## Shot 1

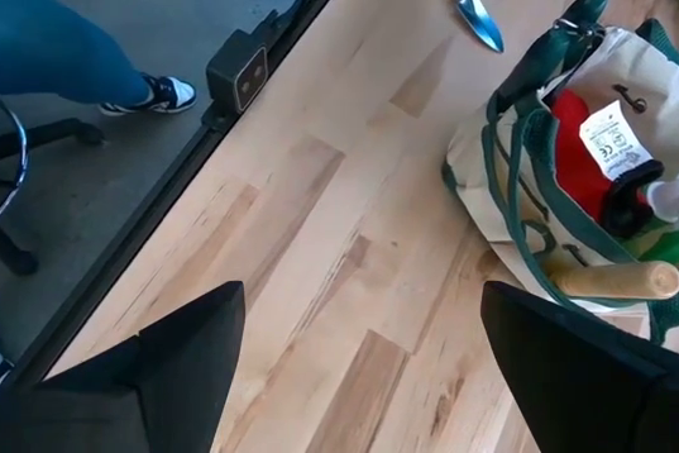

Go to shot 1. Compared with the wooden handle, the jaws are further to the left in the image.
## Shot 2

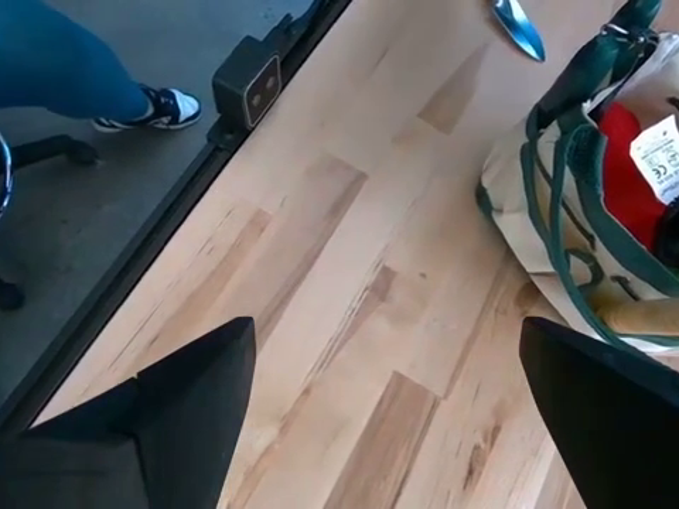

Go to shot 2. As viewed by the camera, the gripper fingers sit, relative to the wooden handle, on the left.
